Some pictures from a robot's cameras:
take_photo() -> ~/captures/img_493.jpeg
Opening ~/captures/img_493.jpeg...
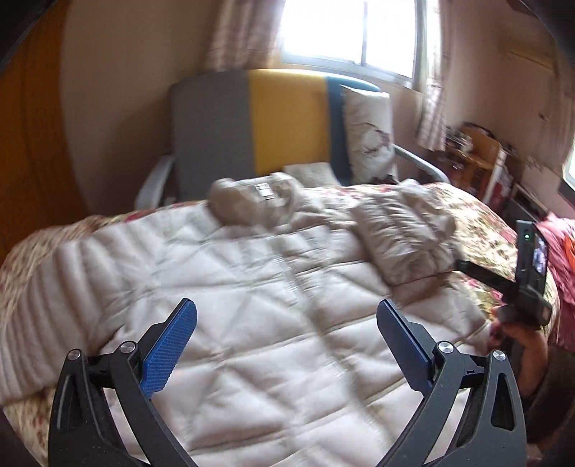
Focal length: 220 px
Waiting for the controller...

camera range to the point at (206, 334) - 0.184m.
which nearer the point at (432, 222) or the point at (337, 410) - The point at (337, 410).
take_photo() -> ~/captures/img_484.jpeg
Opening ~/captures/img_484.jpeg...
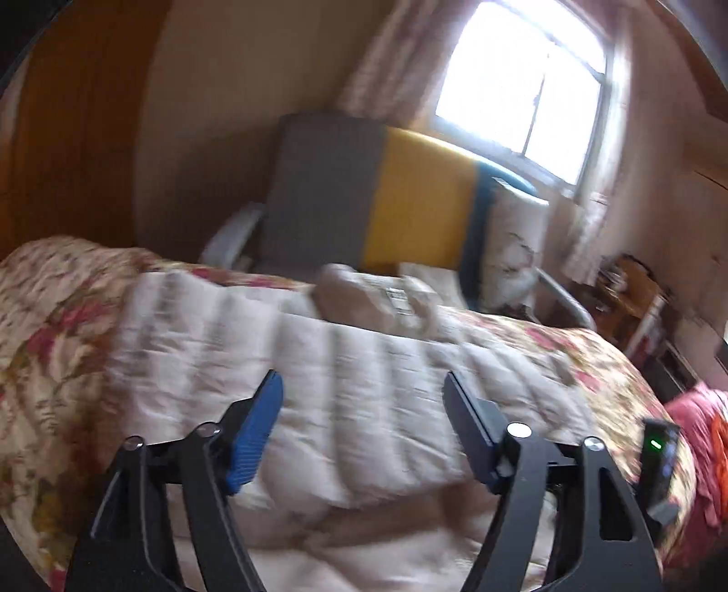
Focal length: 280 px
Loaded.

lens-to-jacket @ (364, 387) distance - 0.190m.
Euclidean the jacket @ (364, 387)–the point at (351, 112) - 1.033m.
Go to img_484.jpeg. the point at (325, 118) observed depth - 0.801m.
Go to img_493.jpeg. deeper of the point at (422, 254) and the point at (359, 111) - The point at (359, 111).
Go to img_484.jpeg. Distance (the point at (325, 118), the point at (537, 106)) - 1.229m.
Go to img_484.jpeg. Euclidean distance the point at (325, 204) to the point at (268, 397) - 0.867m.
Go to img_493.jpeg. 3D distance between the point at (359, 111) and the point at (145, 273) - 1.082m.
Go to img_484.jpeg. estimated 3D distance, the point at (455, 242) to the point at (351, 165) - 0.484m.
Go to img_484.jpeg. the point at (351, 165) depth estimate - 0.857m.
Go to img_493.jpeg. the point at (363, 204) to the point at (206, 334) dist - 0.291m.
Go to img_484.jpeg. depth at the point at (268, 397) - 0.096m.
